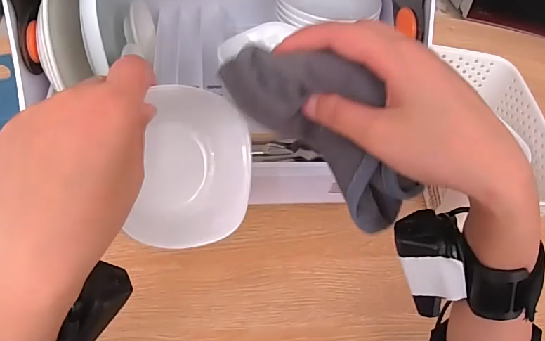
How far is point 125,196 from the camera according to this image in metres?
0.194

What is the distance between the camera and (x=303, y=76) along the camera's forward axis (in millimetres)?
231

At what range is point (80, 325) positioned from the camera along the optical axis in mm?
206

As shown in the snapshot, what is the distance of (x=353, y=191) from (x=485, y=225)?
0.256 feet

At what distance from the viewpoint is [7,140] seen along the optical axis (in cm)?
17.3

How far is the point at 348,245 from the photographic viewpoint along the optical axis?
1.323 ft

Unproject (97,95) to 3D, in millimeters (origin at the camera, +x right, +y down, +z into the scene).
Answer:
(-77, -36, 183)

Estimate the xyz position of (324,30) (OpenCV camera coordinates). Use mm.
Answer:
(30, -76, 224)

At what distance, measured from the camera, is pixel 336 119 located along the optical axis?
0.235 m

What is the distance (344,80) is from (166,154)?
0.119 metres

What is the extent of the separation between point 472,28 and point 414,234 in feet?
1.799

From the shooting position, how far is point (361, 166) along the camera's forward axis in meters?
0.244

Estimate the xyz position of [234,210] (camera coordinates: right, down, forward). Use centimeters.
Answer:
(-2.5, 2.7, 28.2)

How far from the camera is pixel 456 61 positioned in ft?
1.502

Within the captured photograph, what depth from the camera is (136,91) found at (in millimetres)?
199
